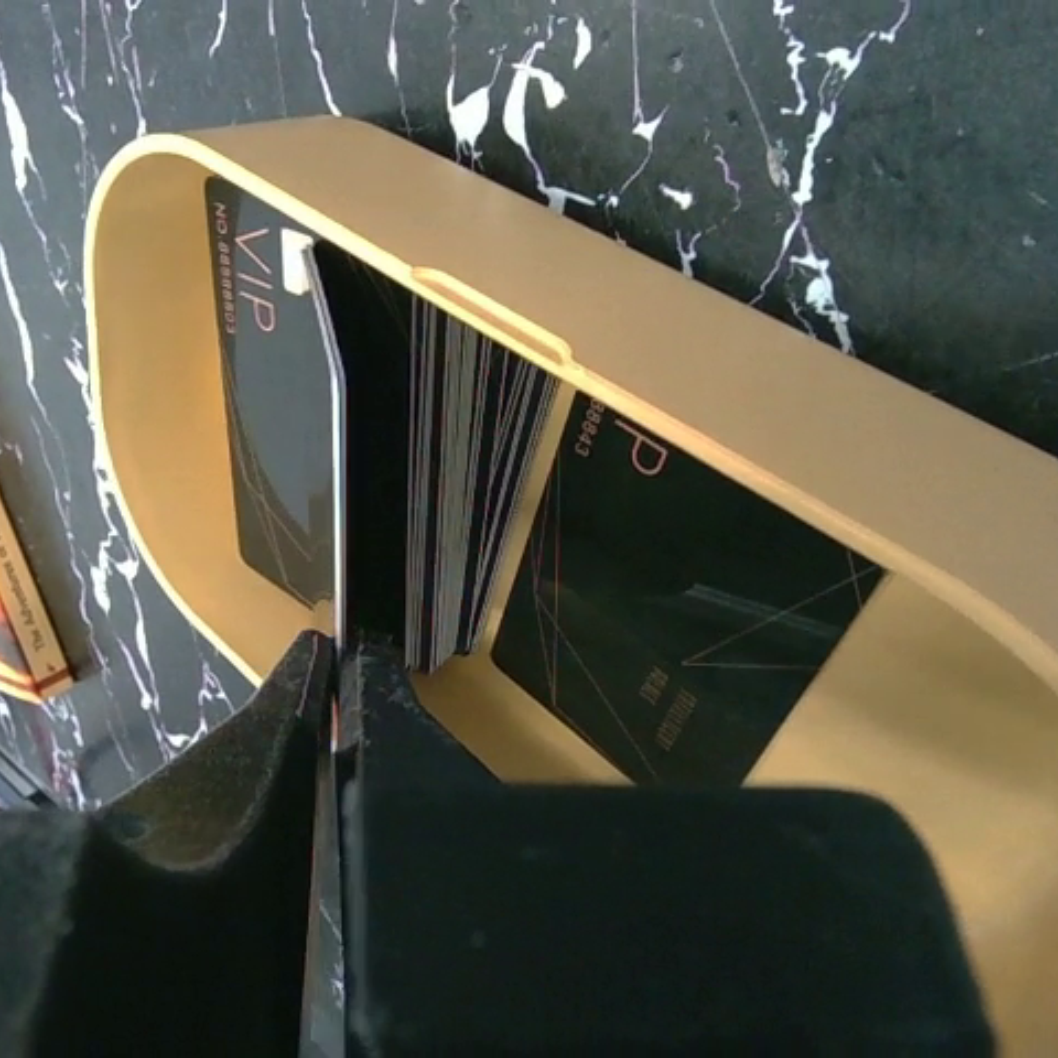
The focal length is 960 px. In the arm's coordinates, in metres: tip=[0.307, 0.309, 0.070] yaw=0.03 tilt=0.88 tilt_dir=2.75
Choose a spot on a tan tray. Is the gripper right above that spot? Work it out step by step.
Tan tray: at (1056, 638)
Spot straight below the gripper: (521, 550)
Offset right in the image: about 0.083 m
Offset up in the image: about 0.043 m, ignoring height (the point only appears below the landing spot because of the viewpoint)
Image right, in the arm's axes = (cos(yaw), sin(yaw)) = (cos(0.03), sin(0.03)) = (1.000, 0.030)
Image up, in the arm's axes = (-sin(yaw), cos(yaw)) = (-0.030, 1.000)
Move = offset right * image right + offset up * image up = 0.083 * (1.000, 0.030) + 0.043 * (-0.030, 1.000) = (0.082, 0.045) m
New position = tip + move = (0.307, 0.309) + (0.082, 0.045) = (0.389, 0.354) m
Distance to move = sqrt(0.082^2 + 0.045^2) = 0.094 m
Lined up (within 0.02 m)? 0.094 >= 0.02, so no
